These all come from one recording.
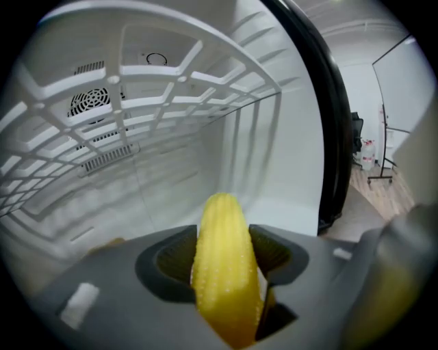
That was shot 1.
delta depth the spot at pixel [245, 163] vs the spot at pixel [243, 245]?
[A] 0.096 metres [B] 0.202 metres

A

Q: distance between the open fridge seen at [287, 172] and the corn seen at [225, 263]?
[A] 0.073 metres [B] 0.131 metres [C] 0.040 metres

B

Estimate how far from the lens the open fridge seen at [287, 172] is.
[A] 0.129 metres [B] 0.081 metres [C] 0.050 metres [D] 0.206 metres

A

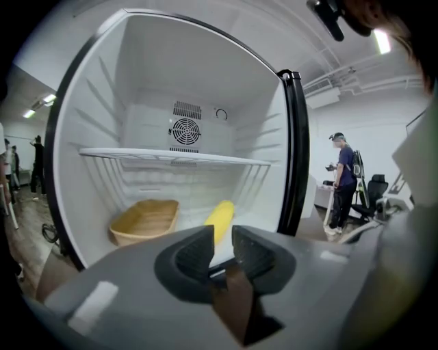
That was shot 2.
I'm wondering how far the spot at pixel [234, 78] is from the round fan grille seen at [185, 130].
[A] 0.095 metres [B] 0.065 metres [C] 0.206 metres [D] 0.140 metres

C

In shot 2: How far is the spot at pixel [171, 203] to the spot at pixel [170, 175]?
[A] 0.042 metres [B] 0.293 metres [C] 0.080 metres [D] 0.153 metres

C

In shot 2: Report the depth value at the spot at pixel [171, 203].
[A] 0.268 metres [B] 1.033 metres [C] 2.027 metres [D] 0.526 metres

A

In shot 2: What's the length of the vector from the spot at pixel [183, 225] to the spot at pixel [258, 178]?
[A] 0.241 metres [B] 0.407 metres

A

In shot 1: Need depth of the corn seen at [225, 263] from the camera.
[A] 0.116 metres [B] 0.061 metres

B

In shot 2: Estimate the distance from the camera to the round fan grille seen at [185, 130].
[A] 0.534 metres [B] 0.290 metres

B

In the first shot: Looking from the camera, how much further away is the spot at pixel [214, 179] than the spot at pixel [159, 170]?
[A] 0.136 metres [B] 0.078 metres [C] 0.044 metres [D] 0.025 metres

B

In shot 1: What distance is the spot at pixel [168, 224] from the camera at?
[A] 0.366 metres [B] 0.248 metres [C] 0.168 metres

C

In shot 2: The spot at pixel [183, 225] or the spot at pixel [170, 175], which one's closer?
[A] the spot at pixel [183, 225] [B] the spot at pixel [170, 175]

A

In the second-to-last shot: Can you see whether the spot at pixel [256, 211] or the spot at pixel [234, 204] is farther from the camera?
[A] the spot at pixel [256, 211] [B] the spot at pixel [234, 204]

A

